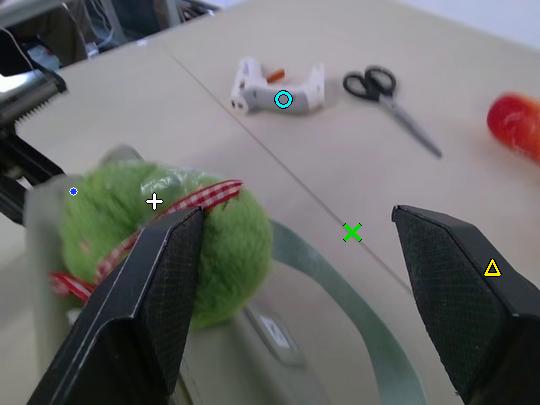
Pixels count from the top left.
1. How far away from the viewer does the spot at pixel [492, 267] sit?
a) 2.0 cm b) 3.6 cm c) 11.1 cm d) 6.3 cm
d
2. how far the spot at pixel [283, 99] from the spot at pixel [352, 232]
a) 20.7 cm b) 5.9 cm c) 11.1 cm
a
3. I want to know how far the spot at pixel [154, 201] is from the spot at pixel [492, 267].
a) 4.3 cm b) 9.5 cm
b
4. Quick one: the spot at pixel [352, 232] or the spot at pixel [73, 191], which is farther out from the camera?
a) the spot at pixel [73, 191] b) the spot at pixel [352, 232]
b
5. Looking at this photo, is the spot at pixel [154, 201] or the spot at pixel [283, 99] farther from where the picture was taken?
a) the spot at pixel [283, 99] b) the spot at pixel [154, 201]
a
